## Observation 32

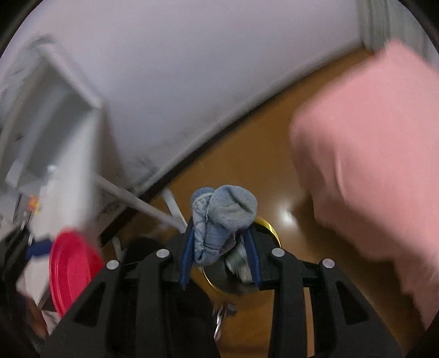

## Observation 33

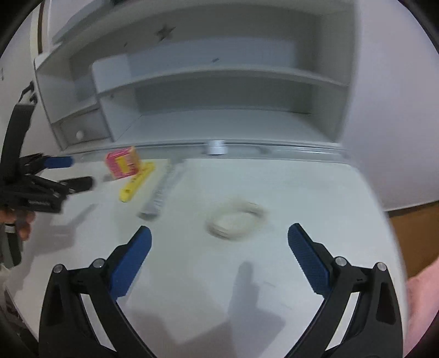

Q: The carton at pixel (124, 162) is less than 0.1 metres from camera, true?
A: no
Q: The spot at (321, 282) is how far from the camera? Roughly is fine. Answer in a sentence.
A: In camera coordinates, the spot at (321, 282) has a depth of 0.06 metres.
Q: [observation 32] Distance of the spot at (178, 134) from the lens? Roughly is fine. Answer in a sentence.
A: The spot at (178, 134) lies at roughly 0.82 metres from the camera.
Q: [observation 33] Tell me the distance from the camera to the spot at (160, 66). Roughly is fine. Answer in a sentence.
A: The depth at the spot at (160, 66) is 0.32 metres.
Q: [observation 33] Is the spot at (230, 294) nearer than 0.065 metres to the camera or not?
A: no
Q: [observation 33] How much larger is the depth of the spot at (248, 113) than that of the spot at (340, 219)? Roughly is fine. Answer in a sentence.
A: The difference in camera distance, the spot at (248, 113) minus the spot at (340, 219), is 0.20 metres.
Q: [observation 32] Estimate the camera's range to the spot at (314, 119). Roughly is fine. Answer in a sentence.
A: The spot at (314, 119) has a depth from the camera of 0.35 metres.
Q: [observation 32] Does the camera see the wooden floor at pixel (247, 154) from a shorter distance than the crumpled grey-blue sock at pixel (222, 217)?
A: no
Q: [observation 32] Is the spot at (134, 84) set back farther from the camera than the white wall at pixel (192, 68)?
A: no
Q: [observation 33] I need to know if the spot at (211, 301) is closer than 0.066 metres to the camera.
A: no
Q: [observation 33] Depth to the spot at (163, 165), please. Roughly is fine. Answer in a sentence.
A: The spot at (163, 165) sits 0.24 metres from the camera.
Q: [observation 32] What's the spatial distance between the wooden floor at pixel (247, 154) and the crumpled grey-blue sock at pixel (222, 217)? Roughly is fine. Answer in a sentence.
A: Taking depth into account, the wooden floor at pixel (247, 154) and the crumpled grey-blue sock at pixel (222, 217) are 0.81 metres apart.
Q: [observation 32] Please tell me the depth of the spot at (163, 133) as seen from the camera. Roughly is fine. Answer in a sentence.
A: The distance from the camera to the spot at (163, 133) comes out to 0.77 metres.
